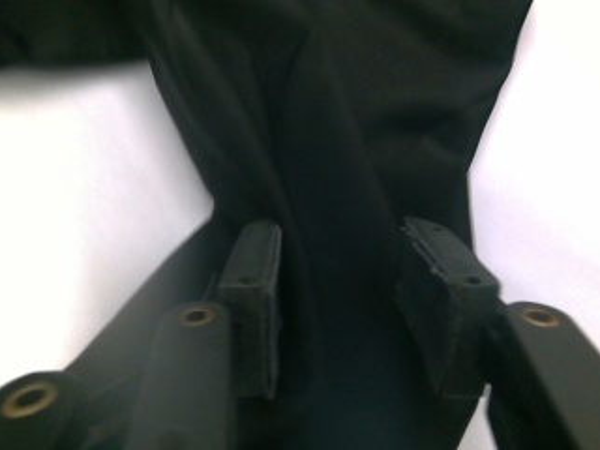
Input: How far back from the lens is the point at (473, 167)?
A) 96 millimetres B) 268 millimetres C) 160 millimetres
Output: C
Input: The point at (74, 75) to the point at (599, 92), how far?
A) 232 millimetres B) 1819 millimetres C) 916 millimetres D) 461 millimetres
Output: A
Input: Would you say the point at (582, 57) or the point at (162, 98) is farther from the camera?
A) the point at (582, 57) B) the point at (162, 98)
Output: A
